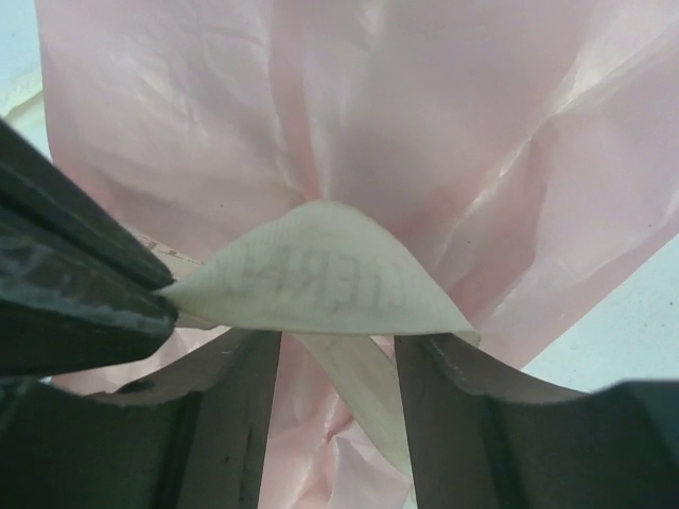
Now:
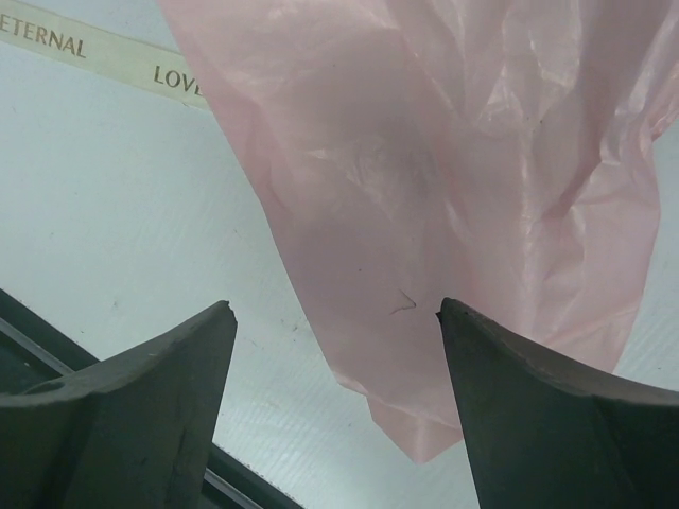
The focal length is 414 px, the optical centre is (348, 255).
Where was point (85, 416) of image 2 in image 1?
on the gripper
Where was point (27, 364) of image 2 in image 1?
out of view
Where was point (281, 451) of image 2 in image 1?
out of view
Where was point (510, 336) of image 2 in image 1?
on the gripper
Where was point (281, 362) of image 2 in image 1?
out of view
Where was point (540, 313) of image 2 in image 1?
out of view
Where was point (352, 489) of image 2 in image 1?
out of view
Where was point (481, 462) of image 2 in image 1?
on the gripper
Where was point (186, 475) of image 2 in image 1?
on the gripper
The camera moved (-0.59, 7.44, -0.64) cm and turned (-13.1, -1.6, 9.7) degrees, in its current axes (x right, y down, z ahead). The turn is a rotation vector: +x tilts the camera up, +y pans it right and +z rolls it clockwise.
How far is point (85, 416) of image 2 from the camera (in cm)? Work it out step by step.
In image 1: it moves with the camera, so can't triangulate
Depth by eye ≈ 6.2 cm
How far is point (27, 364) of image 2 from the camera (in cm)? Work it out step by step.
In image 1: out of view, so can't triangulate
Depth by eye ≈ 28.6 cm
